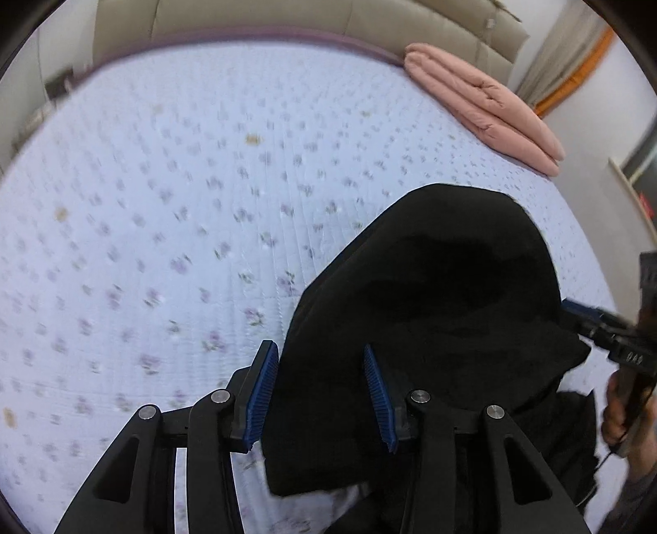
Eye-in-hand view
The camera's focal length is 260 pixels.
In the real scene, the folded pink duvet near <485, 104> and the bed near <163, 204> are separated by sixty-seven centimetres, point to point.
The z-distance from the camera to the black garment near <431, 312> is thirteen centimetres.
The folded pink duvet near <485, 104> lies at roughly forty-four centimetres from the camera.
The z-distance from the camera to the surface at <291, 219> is twenty-one centimetres.
